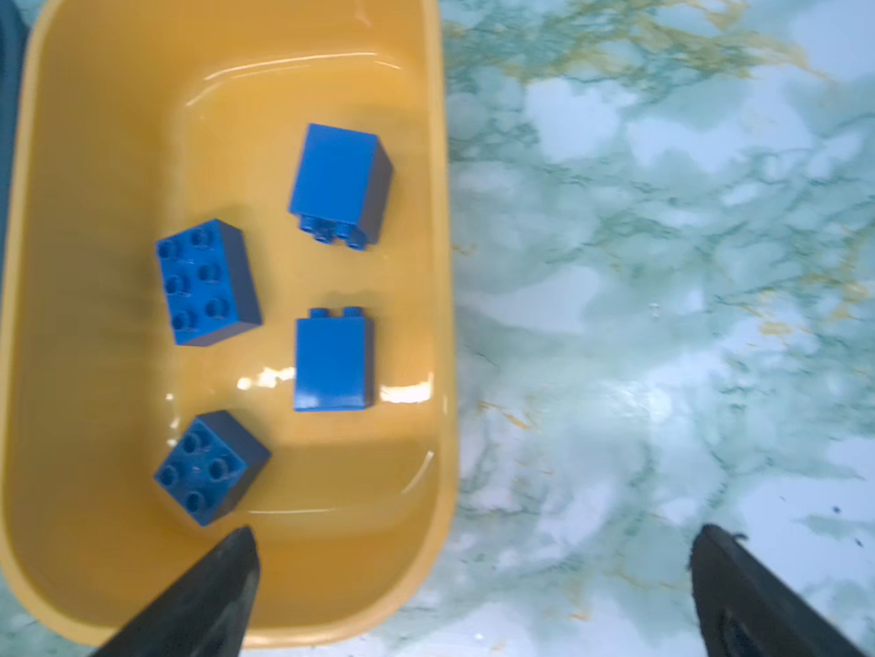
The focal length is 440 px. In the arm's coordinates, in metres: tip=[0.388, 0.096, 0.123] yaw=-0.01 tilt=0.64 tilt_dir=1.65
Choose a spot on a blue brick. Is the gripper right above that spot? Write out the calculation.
Blue brick: pixel (210, 294)
Going straight down, the gripper lands at: (481, 462)
Offset right in the image: about -0.120 m
Offset up in the image: about 0.071 m
Image right, in the arm's axes = (cos(yaw), sin(yaw)) = (cos(-0.01), sin(-0.01)) = (1.000, -0.010)
Image up, in the arm's axes = (-sin(yaw), cos(yaw)) = (0.010, 1.000)
Move = offset right * image right + offset up * image up = -0.120 * (1.000, -0.010) + 0.071 * (0.010, 1.000) = (-0.119, 0.072) m
Target = tip + move = (0.388, 0.096) + (-0.119, 0.072) = (0.269, 0.168) m
Length of the move = sqrt((-0.119)^2 + 0.072^2) = 0.139 m
Lined up (within 0.02 m)? 0.139 >= 0.02, so no
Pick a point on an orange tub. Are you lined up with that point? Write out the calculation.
Orange tub: pixel (219, 35)
Going straight down, the gripper lands at: (481, 462)
Offset right in the image: about -0.124 m
Offset up in the image: about 0.190 m
Image right, in the arm's axes = (cos(yaw), sin(yaw)) = (cos(-0.01), sin(-0.01)) = (1.000, -0.010)
Image up, in the arm's axes = (-sin(yaw), cos(yaw)) = (0.010, 1.000)
Move = offset right * image right + offset up * image up = -0.124 * (1.000, -0.010) + 0.190 * (0.010, 1.000) = (-0.122, 0.191) m
Target = tip + move = (0.388, 0.096) + (-0.122, 0.191) = (0.266, 0.287) m
Length of the move = sqrt((-0.122)^2 + 0.191^2) = 0.227 m
Lined up (within 0.02 m)? 0.227 >= 0.02, so no
